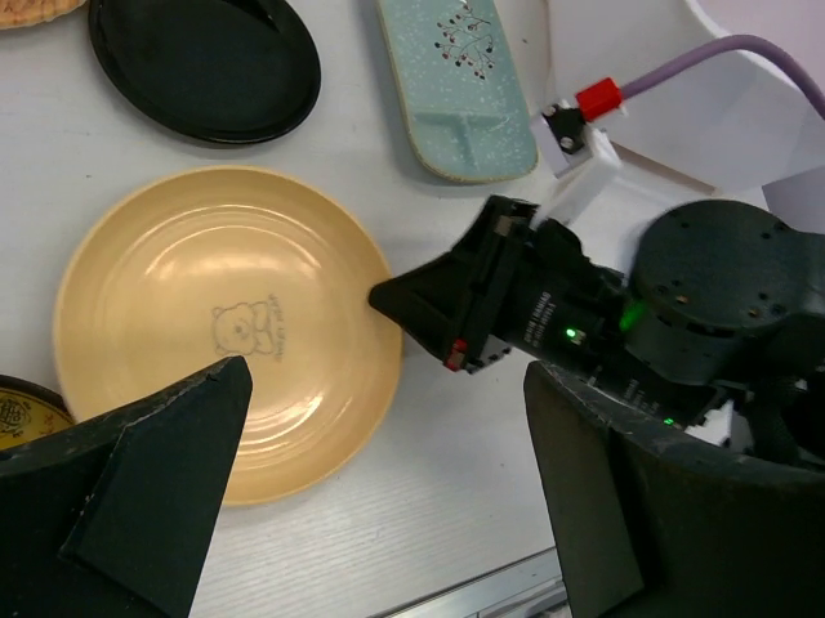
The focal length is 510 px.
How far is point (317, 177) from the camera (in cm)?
37.7
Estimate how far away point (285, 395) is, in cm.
32.7
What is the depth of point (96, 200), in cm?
30.4
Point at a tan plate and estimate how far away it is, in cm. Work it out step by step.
Position in the image: (219, 263)
Edge pixels: (84, 241), (384, 412)
Size in pixels = √((384 − 84)² + (412 − 241)²) = 345 px
Physical size ≈ 20.1 cm
Depth = focal length × physical size / size in pixels = 510 × 20.1 / 345 = 29.7 cm
